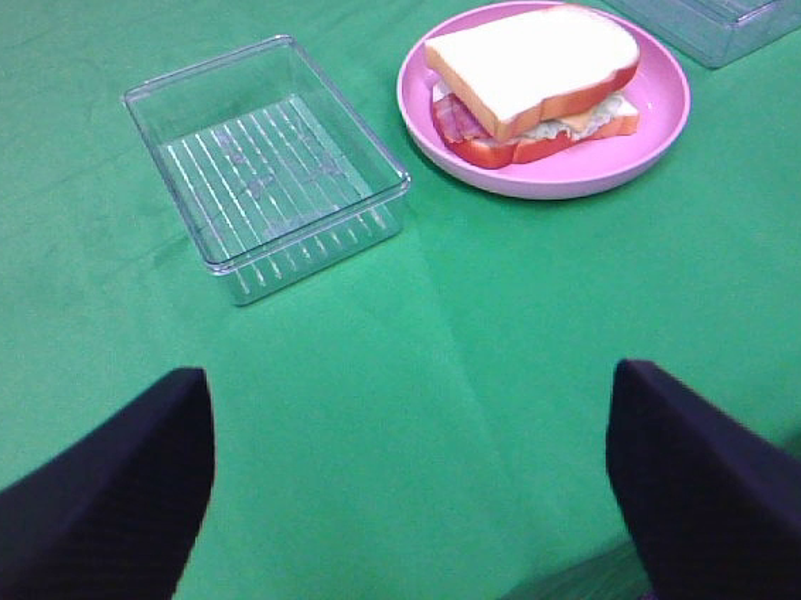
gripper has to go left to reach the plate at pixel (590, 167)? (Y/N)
N
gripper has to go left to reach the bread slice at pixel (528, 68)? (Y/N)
N
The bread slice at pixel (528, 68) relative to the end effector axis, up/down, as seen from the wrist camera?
up by 0.4 centimeters
